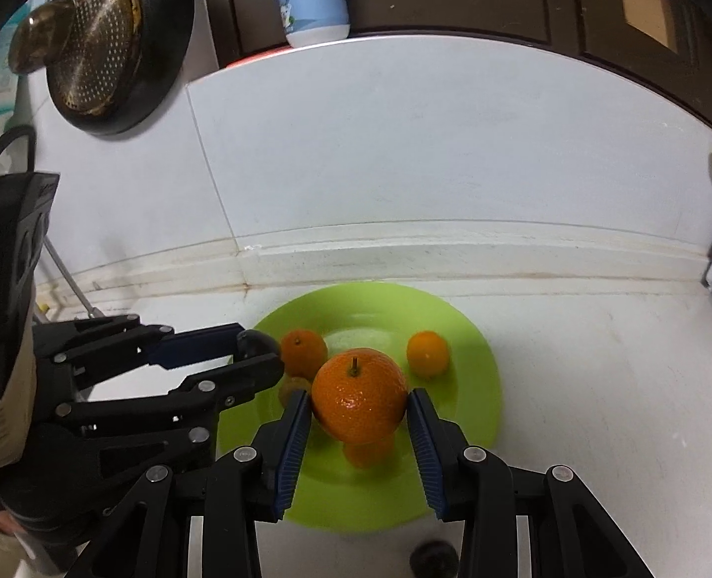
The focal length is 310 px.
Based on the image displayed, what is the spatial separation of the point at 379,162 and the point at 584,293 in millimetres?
257

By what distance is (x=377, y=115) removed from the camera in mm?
228

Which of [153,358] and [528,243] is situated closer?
[153,358]

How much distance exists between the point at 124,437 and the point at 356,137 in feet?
0.853

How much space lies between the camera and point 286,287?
334 mm

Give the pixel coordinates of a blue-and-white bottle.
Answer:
[312,5]

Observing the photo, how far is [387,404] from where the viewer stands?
0.341ft

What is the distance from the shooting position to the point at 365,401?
0.102 metres

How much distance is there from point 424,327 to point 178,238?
0.972ft

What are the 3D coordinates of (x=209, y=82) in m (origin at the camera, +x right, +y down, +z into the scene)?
(-0.131, -0.190, 0.207)

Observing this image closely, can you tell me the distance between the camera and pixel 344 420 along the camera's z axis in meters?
0.102

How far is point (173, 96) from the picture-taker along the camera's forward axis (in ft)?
0.695

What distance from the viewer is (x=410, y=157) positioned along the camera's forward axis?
251mm

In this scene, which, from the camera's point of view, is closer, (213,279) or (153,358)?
(153,358)

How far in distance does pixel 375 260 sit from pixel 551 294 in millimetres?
192

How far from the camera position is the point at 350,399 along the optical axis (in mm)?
102

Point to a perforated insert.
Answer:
(106, 47)

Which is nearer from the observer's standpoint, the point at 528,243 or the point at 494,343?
the point at 494,343

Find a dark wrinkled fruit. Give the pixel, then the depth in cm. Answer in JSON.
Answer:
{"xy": [434, 561], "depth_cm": 10.7}

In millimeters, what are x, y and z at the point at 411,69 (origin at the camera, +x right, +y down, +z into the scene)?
(44, -179, 198)
